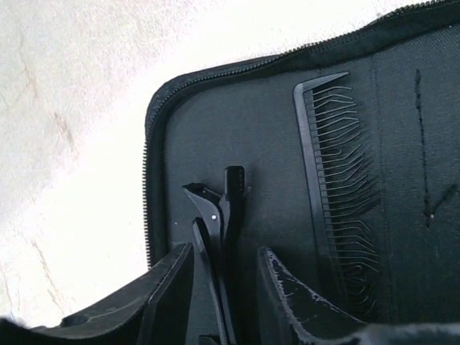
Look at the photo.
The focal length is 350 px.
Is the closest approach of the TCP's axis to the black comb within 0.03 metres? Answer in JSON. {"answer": false}
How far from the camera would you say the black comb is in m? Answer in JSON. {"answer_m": 0.136}
